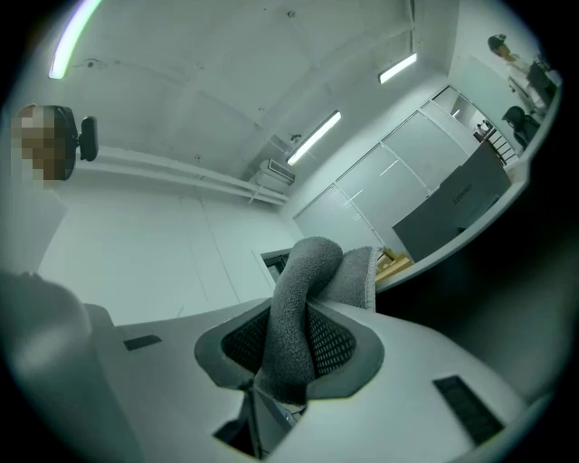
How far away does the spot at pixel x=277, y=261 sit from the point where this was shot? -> 2.67 m.
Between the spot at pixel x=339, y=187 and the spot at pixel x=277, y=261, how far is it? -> 1.91 m.
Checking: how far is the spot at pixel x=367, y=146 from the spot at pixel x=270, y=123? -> 1.86 m.
